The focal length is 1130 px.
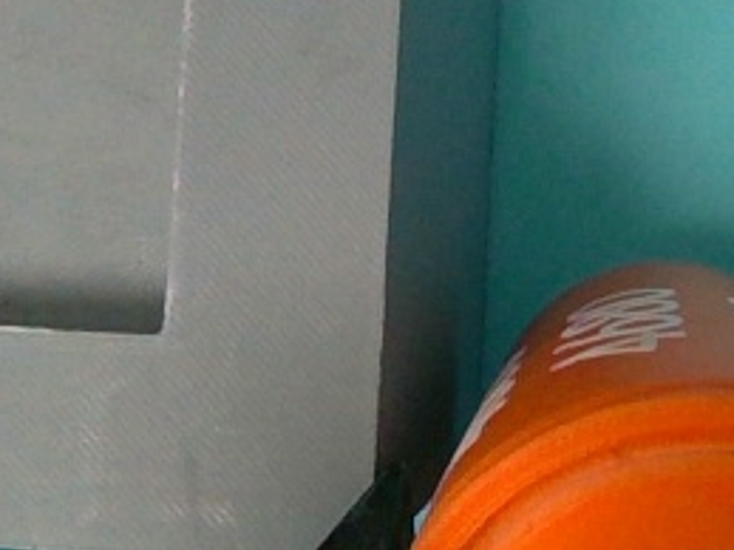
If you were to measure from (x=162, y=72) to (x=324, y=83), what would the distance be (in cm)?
2.0

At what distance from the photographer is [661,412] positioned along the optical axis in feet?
0.232

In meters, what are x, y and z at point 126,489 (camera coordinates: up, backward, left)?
(-0.019, -0.107, 0.021)

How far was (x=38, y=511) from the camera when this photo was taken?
108 millimetres

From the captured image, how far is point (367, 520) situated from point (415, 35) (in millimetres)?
49

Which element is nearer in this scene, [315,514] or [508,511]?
[508,511]

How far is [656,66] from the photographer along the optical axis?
0.576ft

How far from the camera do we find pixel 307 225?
0.105 meters

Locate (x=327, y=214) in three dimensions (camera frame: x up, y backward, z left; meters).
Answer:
(0.006, -0.105, 0.003)

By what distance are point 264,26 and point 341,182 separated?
0.016 metres

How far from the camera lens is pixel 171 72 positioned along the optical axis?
117mm

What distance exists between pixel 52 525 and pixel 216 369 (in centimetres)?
2.0

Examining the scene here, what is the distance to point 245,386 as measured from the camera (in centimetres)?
10.6

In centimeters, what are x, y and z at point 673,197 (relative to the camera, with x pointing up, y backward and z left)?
(1.2, -17.3, -4.8)

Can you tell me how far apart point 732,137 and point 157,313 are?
99mm

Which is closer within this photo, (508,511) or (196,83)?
(508,511)

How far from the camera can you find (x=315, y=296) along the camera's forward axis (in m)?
0.105

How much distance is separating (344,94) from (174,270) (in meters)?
0.022

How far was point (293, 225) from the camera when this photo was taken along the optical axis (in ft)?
0.346

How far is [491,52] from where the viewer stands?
17.3 centimetres
